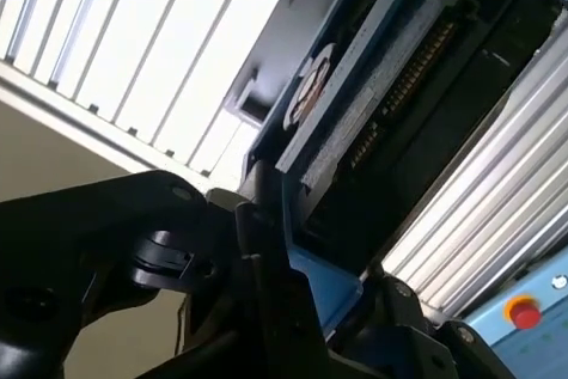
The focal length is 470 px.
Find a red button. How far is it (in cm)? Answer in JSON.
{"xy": [523, 316], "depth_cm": 49.3}
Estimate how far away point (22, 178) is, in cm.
133.4
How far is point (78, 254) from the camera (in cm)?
8.1
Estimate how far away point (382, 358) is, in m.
0.103
